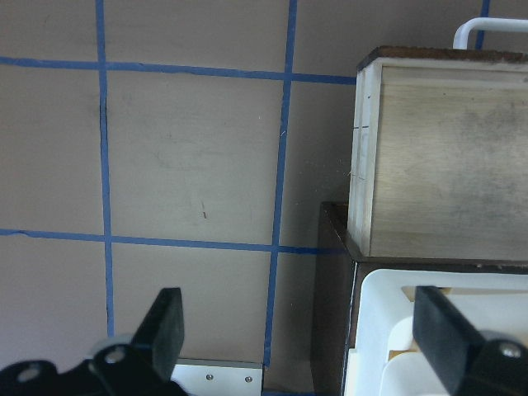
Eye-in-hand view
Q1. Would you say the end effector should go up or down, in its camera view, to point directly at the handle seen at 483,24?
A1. Up

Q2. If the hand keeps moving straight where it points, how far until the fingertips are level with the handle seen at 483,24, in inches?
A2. 8.9 inches

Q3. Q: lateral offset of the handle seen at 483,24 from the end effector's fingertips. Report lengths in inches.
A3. 6.9 inches right

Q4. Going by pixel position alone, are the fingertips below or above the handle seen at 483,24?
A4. Below

